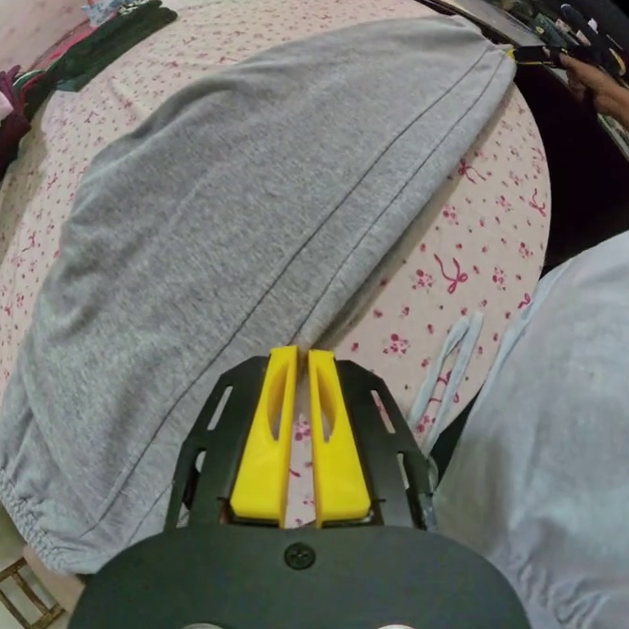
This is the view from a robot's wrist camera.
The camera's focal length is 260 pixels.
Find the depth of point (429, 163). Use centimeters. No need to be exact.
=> That's 26 centimeters.
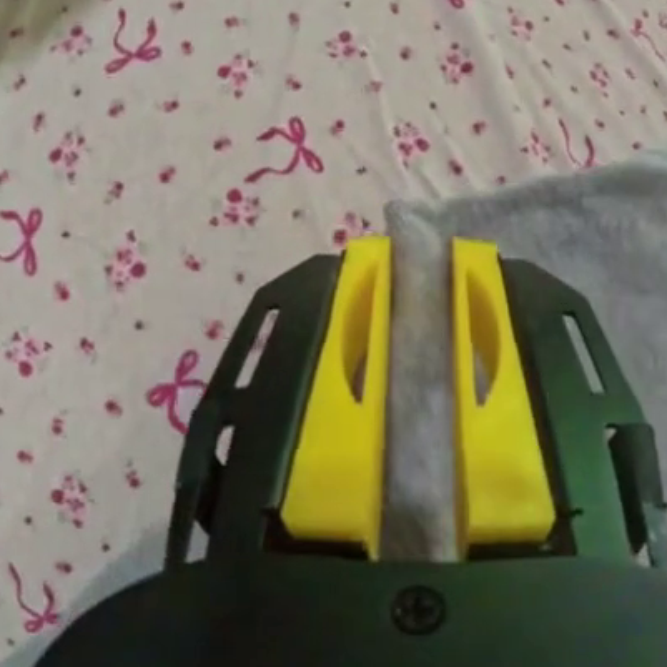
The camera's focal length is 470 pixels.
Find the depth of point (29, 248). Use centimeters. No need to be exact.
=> That's 22 centimeters.
